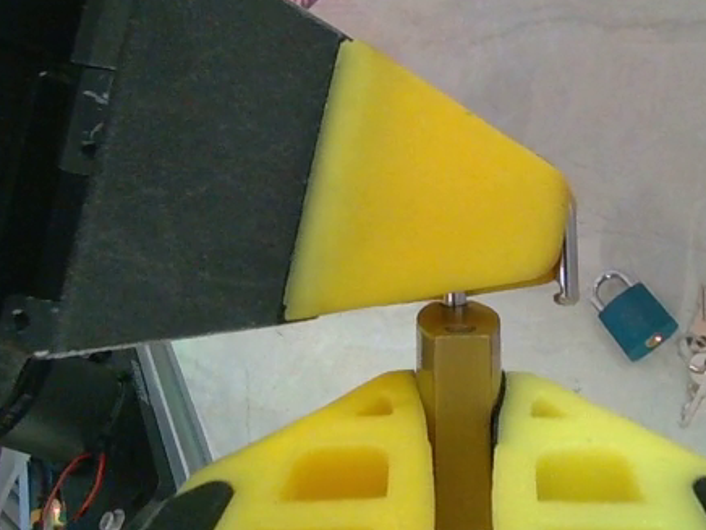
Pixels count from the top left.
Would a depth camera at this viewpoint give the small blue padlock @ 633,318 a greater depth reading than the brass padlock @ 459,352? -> yes
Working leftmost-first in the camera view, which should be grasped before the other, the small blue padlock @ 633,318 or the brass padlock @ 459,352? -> the brass padlock
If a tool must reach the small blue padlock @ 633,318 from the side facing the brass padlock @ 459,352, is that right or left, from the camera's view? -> left
